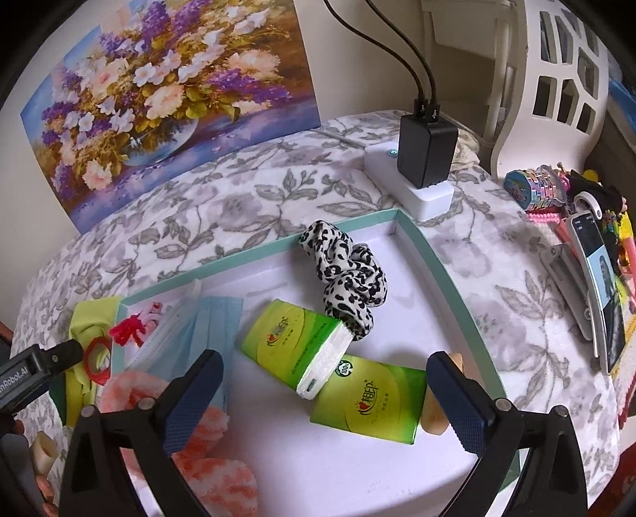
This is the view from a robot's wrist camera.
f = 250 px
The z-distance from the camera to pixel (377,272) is 15.6 cm.
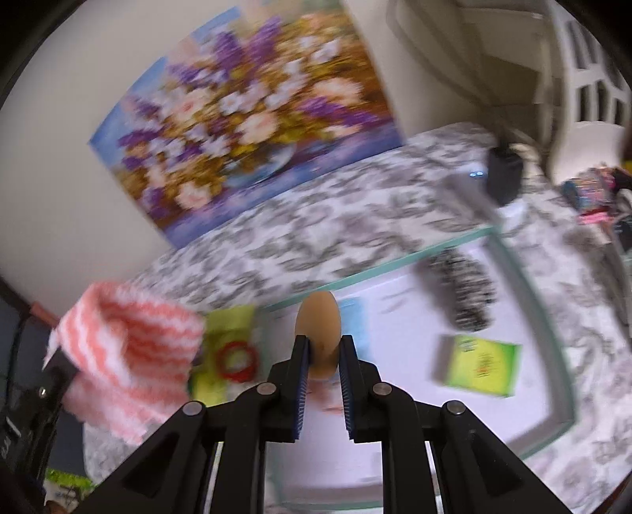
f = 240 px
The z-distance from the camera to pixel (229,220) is 51.1 cm.
